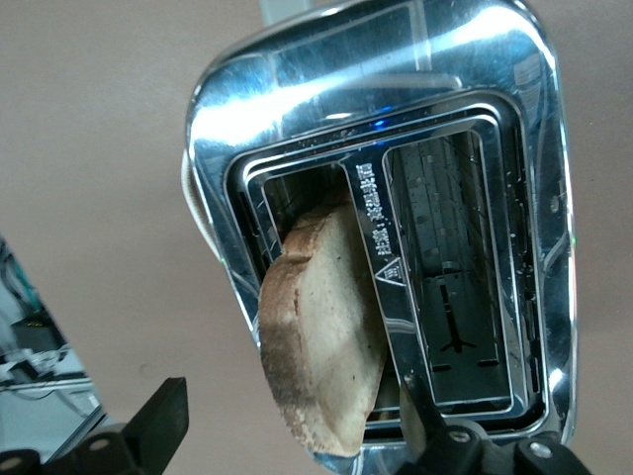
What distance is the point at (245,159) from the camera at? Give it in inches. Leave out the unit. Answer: 6.2
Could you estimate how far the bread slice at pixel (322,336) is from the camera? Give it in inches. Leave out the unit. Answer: 6.2
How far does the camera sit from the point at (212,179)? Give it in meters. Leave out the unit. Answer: 0.162
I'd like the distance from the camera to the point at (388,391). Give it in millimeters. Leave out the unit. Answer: 199
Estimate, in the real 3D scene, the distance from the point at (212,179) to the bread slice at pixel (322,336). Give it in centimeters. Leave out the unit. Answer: 8.0
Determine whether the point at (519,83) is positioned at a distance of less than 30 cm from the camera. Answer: Yes.
